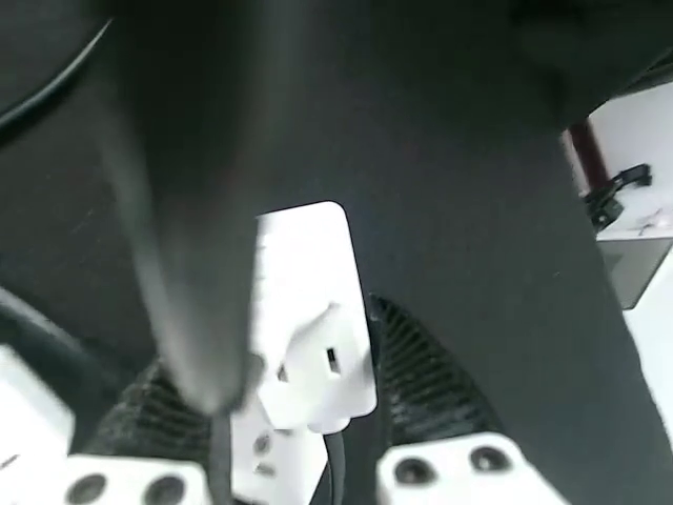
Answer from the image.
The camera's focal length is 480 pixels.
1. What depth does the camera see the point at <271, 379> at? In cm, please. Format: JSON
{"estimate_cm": 11.7}
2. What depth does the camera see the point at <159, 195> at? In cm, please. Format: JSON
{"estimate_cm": 15.0}
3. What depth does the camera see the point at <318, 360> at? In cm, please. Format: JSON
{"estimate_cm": 11.6}
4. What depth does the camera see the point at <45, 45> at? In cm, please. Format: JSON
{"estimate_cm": 13.9}
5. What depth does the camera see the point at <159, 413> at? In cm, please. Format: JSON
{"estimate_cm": 8.8}
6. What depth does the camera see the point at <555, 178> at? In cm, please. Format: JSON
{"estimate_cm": 28.2}
